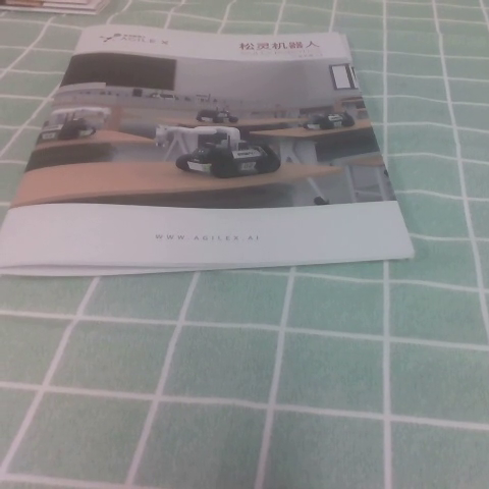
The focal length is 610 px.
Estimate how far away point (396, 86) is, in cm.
46.0
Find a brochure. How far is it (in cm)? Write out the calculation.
Pixel: (194, 150)
Opposite edges: (32, 152), (377, 142)
Apparent size = √((377 − 32)² + (152 − 142)²) = 345 px
True size ≈ 20.8 cm
Depth = focal length × true size ÷ apparent size = 610 × 20.8 ÷ 345 = 36.8 cm
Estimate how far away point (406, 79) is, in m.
0.47
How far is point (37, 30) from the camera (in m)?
0.52
